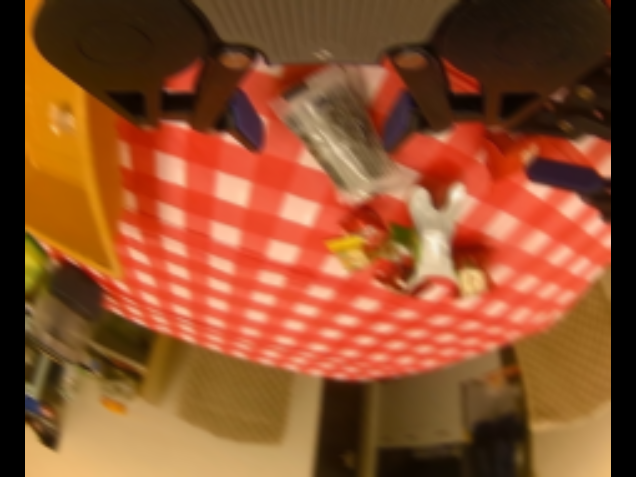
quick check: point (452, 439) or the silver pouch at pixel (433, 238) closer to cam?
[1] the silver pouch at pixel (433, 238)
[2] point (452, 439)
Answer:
1
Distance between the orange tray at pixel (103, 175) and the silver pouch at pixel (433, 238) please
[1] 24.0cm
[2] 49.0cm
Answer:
1
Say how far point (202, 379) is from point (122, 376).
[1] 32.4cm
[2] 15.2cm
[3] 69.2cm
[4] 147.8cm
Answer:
1
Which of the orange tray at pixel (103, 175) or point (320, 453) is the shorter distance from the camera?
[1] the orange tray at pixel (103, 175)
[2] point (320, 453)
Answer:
1
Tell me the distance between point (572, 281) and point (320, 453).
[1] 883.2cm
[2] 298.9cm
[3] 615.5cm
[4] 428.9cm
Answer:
2
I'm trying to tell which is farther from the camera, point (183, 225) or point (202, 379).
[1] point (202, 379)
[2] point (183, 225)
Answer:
1
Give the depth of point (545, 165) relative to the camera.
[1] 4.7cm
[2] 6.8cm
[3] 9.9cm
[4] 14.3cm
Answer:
4
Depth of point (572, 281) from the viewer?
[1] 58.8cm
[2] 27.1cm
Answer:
2
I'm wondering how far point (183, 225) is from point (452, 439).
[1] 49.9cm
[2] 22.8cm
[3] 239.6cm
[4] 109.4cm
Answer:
3
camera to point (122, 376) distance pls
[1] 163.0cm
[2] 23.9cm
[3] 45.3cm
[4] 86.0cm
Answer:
4
